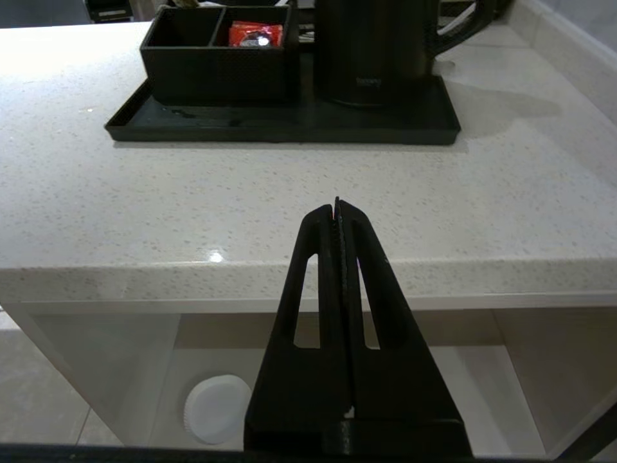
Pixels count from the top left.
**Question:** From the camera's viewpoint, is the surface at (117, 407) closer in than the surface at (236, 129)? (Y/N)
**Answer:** N

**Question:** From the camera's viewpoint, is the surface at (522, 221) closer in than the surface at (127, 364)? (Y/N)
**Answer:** Y

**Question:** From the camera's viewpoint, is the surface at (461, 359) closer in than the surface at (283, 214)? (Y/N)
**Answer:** N

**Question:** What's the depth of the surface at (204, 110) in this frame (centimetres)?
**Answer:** 46.4

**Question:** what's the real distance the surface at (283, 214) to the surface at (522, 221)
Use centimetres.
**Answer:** 18.5

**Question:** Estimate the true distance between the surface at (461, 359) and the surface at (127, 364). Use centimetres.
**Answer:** 49.3

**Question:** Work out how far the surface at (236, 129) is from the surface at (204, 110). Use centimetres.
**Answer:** 8.0

